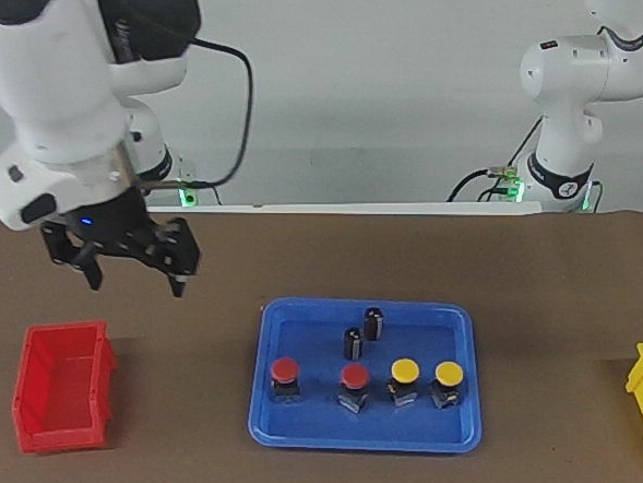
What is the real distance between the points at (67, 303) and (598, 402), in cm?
86.2
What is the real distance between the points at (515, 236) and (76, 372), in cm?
78.1
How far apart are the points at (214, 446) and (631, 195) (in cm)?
166.5
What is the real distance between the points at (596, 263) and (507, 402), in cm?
33.9
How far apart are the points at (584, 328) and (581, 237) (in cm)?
20.5
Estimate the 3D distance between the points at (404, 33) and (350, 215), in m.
0.66
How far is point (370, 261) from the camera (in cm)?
117.5
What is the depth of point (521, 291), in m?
1.14
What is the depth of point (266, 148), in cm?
188.4
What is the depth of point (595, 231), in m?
1.22
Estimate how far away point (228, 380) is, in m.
1.03
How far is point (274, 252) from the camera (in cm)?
118.4
